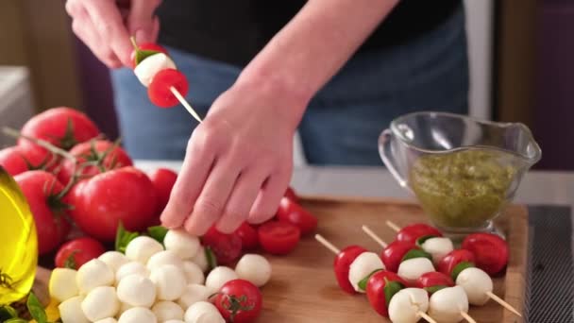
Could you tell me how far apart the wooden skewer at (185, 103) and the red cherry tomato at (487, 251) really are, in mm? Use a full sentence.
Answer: The actual distance between the wooden skewer at (185, 103) and the red cherry tomato at (487, 251) is close to 255 mm.
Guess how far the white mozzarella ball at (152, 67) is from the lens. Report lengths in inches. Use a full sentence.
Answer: Seen from the camera, the white mozzarella ball at (152, 67) lies at a depth of 40.0 in.
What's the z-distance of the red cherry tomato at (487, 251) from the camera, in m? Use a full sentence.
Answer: The red cherry tomato at (487, 251) sits 1.012 m from the camera.
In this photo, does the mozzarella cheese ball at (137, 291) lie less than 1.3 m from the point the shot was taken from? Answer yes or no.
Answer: Yes.
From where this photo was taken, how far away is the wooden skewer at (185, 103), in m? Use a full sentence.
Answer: The distance from the camera to the wooden skewer at (185, 103) is 0.992 m.
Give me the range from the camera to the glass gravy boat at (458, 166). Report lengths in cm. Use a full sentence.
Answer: Measured from the camera, the glass gravy boat at (458, 166) is 103.1 cm away.
